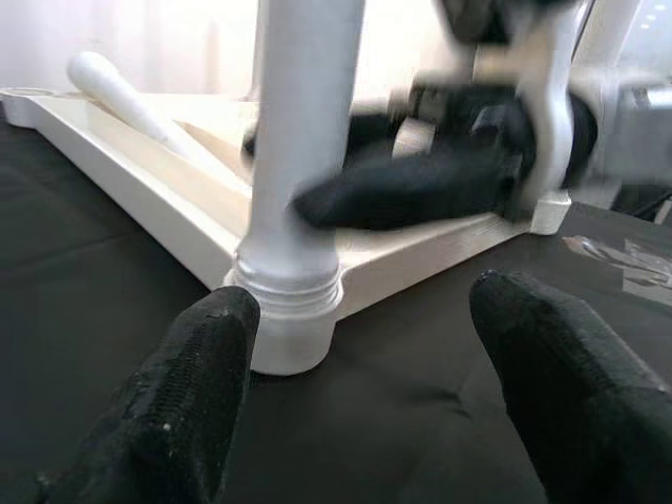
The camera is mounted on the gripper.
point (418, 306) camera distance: 28.9cm
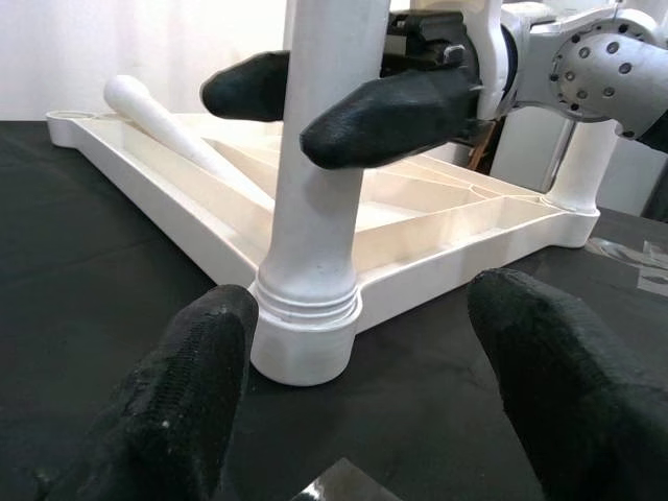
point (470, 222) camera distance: 39.7cm
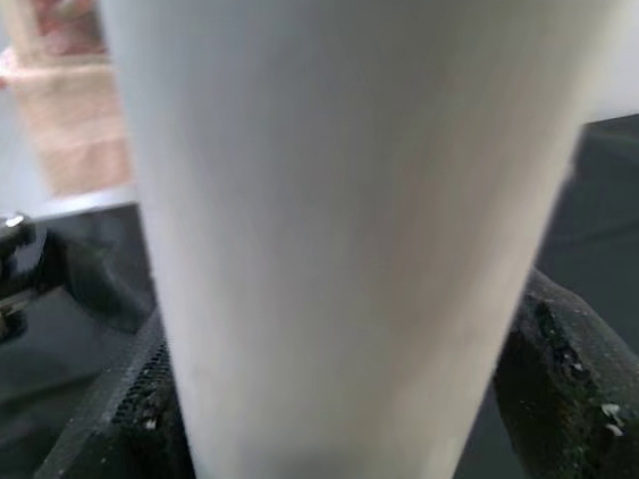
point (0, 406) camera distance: 25.1cm
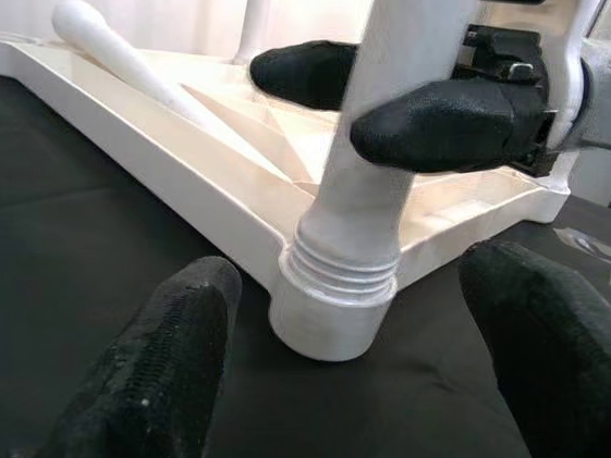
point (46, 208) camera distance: 28.3cm
